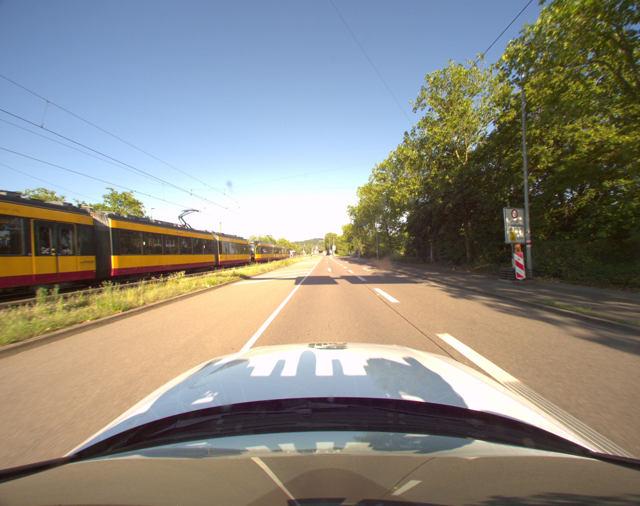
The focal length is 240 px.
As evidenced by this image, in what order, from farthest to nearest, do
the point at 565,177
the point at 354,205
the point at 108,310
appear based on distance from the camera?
the point at 354,205, the point at 565,177, the point at 108,310

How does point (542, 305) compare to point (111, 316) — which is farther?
point (542, 305)

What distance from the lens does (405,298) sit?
315 inches

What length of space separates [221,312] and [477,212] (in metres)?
14.7

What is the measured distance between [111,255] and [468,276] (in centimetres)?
1882

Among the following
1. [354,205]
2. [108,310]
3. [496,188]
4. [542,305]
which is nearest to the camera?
[108,310]

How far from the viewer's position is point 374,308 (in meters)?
6.49

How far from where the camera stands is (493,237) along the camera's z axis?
46.7 ft

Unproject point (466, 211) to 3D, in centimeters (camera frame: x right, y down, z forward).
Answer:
(1009, -283, 1704)

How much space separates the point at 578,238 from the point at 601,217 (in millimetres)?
2222

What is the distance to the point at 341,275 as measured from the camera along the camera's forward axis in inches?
655

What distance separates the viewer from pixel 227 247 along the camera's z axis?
2609cm

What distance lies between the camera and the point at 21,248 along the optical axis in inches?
353

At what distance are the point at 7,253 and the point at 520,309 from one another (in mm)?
16031

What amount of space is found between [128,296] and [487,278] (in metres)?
14.7

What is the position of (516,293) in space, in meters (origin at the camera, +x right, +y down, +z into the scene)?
(6.43, 1.37, 8.00)

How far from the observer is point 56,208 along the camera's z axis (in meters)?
9.69

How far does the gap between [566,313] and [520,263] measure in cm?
694

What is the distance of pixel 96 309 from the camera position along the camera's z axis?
5.46 meters

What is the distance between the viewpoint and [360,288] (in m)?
10.3

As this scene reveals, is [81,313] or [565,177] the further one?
[565,177]

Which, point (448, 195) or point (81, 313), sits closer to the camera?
point (81, 313)

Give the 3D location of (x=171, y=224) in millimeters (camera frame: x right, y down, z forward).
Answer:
(-11059, -1910, 17297)
